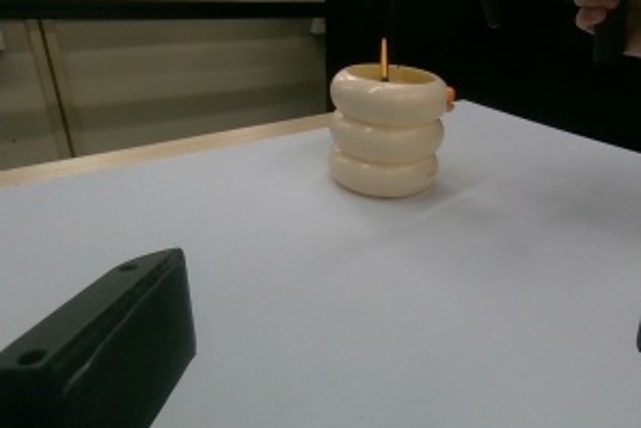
1. The cream ribbed holder width?
9.6 cm
